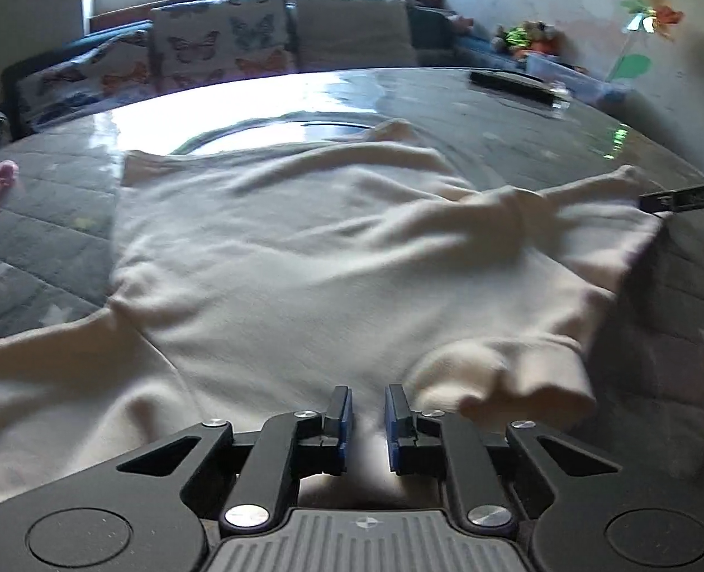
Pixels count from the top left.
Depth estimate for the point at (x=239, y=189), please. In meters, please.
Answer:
Its depth is about 0.314 meters.
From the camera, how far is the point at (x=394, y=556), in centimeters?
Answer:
About 5.1 centimeters.
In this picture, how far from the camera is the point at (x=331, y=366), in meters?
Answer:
I'd estimate 0.176 meters.
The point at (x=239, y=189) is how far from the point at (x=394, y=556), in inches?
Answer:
Best guess: 11.9 inches.
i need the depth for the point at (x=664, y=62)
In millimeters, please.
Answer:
It's about 1143 millimeters away.
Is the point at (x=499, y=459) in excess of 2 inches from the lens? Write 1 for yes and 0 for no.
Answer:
1
